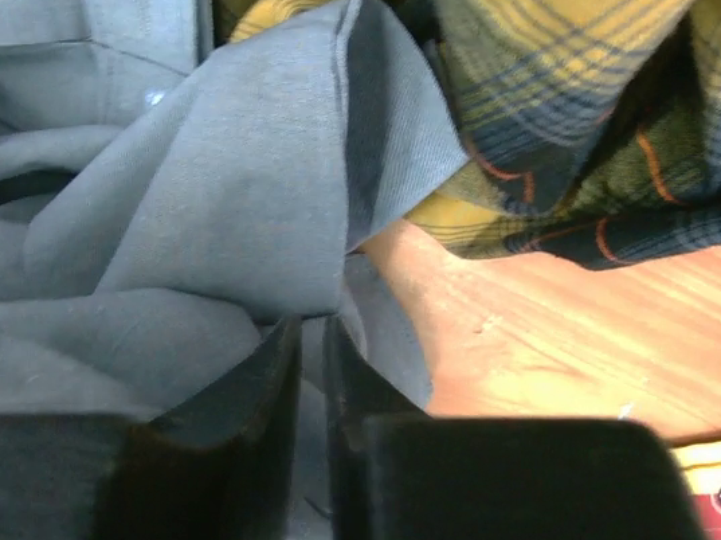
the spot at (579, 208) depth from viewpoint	7 inches
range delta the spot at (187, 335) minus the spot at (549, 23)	3 inches
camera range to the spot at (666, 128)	6 inches
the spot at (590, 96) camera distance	3 inches
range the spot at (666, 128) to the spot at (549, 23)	4 inches
